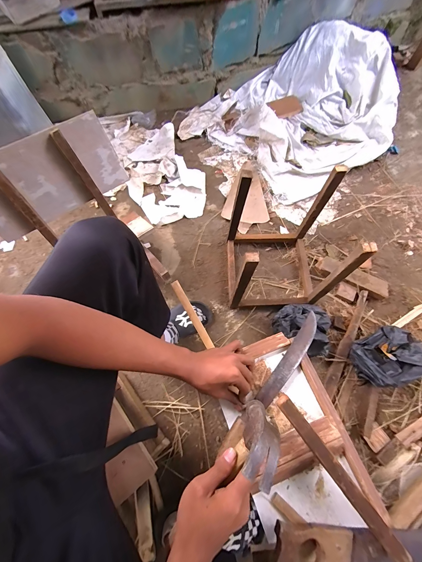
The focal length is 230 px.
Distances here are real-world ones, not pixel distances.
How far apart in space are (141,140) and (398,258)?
48.67 inches

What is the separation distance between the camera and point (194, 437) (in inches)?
27.21

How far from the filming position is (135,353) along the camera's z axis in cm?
35.1

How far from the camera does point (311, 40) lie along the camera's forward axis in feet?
3.562

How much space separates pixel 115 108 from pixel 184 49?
423 millimetres

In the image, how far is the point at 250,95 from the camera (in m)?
1.193

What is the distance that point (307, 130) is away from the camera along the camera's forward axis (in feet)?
3.562

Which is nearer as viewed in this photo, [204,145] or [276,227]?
[276,227]

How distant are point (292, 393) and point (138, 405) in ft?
1.550

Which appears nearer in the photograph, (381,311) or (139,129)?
(381,311)

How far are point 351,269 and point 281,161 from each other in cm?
68.4

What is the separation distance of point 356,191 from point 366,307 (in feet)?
1.677

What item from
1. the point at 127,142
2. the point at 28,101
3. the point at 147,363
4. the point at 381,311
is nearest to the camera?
the point at 147,363

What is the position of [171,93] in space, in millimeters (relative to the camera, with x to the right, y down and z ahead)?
(-196, -941, 1164)

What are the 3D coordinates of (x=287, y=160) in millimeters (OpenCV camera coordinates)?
(336, -533, 1027)

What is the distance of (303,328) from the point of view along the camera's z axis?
48.1cm

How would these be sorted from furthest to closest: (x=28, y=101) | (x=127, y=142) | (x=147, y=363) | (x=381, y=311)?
(x=127, y=142) > (x=28, y=101) > (x=381, y=311) > (x=147, y=363)

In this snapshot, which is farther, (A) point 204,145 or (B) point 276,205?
(A) point 204,145

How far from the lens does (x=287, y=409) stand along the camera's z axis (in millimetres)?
383

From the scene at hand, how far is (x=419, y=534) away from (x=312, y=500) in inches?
6.71

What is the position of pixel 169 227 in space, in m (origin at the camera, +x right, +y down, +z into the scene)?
(-0.171, -0.218, 0.957)

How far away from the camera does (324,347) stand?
70.2 centimetres

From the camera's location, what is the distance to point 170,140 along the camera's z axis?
1100 millimetres
